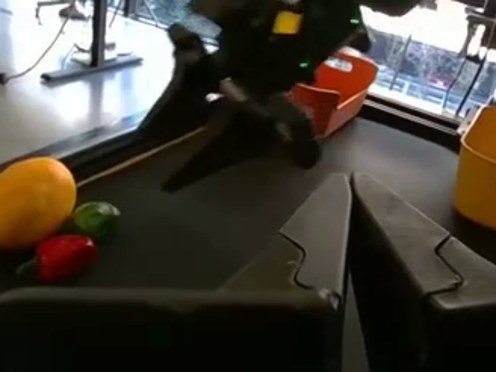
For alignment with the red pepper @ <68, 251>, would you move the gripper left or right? I'd say left.
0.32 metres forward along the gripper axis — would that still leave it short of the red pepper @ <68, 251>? no
